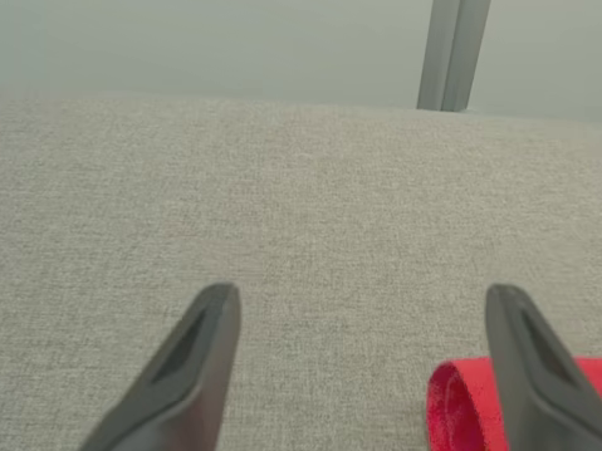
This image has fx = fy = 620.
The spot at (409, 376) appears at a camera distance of 23 cm.
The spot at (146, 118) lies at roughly 42 cm from the camera.
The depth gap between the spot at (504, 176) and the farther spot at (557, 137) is 7 cm.
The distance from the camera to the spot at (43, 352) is 23 cm.
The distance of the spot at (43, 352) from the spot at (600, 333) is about 22 cm.
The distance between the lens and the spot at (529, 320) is 9 cm.
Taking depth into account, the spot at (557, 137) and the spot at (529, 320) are 38 cm apart.
